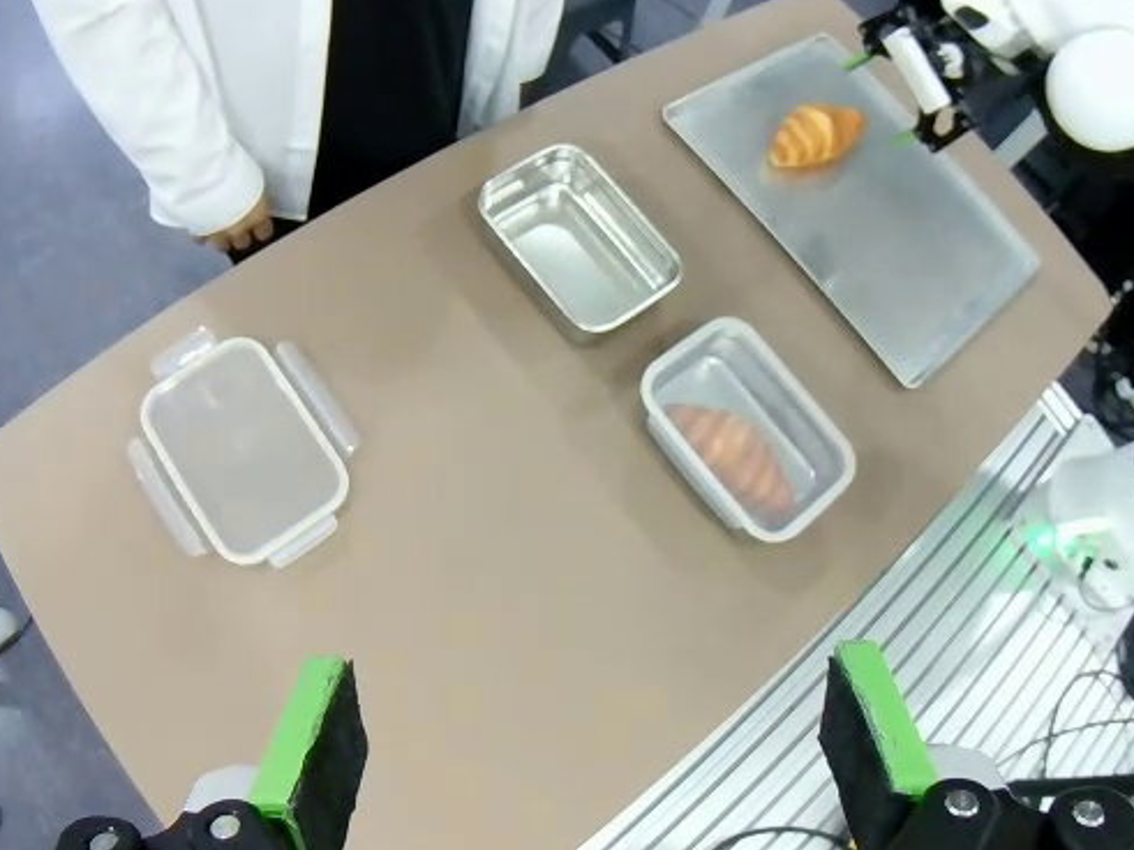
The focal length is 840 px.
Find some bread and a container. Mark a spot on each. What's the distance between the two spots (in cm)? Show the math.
Bread: at (816, 137), depth ≈ 86.6 cm
Container: at (585, 252), depth ≈ 80.6 cm
Gap in the image plane ≈ 29.8 cm
Depth gap = 86.6 − 80.6 = 6.0 cm
Distance = √(gap in the image plane² + depth gap²) = √(29.8² + 6.0²) = 30.4 cm
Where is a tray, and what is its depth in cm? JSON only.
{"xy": [894, 232], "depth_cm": 90.0}
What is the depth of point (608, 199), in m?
0.792
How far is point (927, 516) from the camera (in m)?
0.795
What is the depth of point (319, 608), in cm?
65.5
